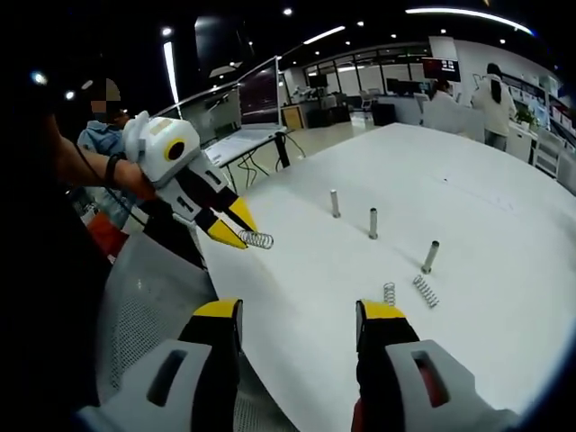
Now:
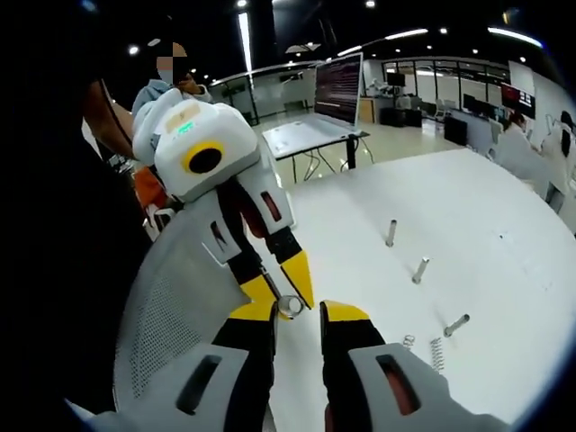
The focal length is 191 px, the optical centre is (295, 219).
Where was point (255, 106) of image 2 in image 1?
hidden
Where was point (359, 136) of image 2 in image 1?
[286, 133]
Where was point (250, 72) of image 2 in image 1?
[178, 104]
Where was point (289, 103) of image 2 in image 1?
[218, 129]
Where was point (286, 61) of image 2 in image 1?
[211, 86]
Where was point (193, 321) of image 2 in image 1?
[168, 334]
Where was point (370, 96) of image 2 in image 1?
[295, 103]
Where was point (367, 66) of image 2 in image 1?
[289, 75]
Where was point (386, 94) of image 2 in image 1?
[311, 98]
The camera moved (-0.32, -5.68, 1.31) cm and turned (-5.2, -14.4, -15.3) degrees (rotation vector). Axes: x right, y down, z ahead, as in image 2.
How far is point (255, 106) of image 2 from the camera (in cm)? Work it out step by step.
In image 1: hidden, so can't triangulate
Depth by eye ~ 509.2 cm
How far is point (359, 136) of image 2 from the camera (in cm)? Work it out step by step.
In image 1: (286, 133)
Lens distortion: too large to triangulate
Depth by eye ~ 47.7 cm
